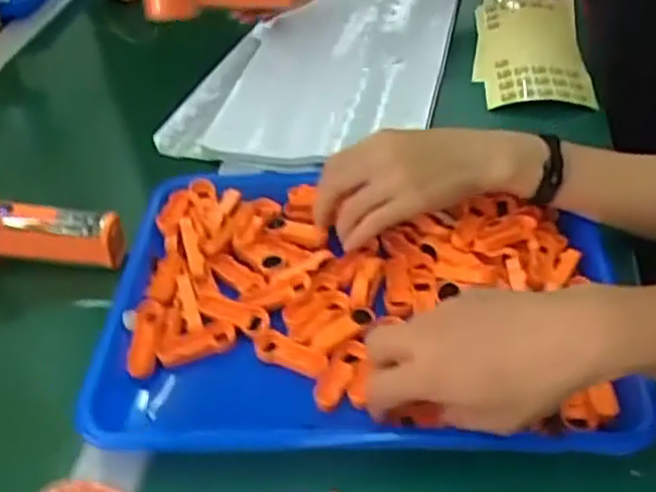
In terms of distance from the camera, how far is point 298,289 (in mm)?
495

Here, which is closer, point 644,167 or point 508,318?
point 508,318

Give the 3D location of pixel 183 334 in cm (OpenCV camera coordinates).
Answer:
(-9.4, 5.8, 47.7)

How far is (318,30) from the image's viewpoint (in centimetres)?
85.9

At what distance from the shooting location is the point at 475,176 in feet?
1.625

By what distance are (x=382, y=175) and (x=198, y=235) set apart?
0.140 m

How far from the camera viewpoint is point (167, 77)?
1.006 m

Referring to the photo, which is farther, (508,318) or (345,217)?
(345,217)

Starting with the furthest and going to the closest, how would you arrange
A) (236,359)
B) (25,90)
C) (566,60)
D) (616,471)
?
1. (566,60)
2. (25,90)
3. (236,359)
4. (616,471)

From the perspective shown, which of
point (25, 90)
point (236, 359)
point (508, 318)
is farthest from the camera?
point (25, 90)

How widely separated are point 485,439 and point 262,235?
0.236 m

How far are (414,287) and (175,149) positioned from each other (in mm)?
280

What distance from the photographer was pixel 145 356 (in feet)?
1.534

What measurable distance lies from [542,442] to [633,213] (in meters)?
0.193

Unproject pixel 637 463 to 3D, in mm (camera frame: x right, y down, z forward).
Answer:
(170, 120, 400)

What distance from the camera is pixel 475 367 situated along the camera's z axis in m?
0.364

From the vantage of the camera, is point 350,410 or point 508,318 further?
point 350,410

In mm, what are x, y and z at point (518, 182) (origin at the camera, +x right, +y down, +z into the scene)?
(133, -44, 505)

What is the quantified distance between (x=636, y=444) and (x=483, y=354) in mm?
106

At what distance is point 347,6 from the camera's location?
81.6 centimetres

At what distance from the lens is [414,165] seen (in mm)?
485

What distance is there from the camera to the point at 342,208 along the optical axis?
509 mm

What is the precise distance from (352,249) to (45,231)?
0.737 ft
